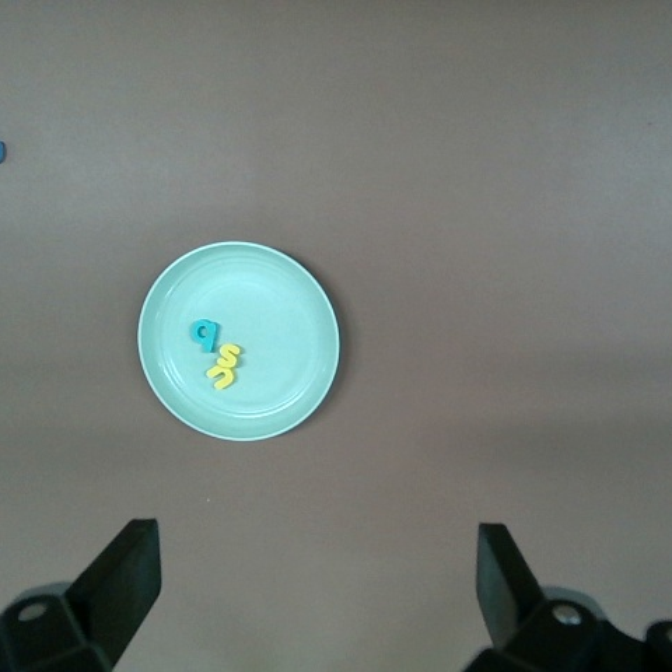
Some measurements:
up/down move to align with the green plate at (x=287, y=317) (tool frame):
Up: 3.6 cm.
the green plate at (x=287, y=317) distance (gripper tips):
39.4 cm.
